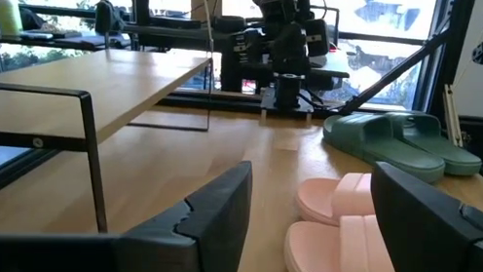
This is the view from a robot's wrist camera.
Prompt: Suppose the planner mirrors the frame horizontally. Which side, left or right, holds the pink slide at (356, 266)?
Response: Left

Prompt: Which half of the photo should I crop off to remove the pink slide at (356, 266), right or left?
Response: Right

